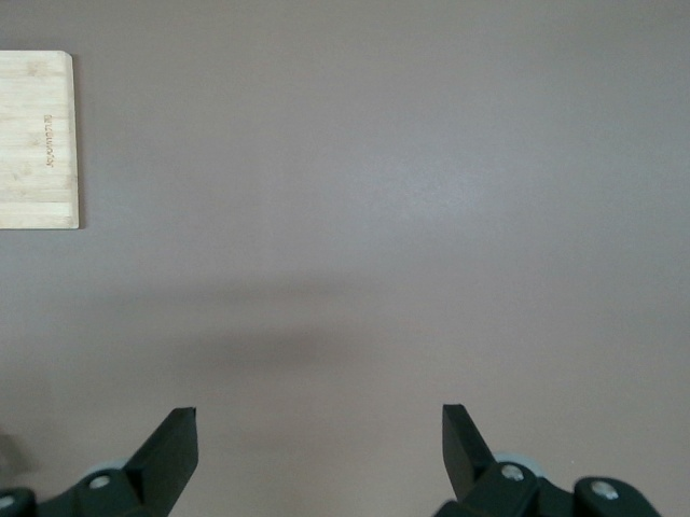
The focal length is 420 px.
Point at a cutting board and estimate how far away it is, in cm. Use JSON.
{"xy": [39, 198], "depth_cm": 56.2}
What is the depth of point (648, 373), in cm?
57.6
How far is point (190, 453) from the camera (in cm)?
14.5
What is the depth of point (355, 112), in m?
0.56
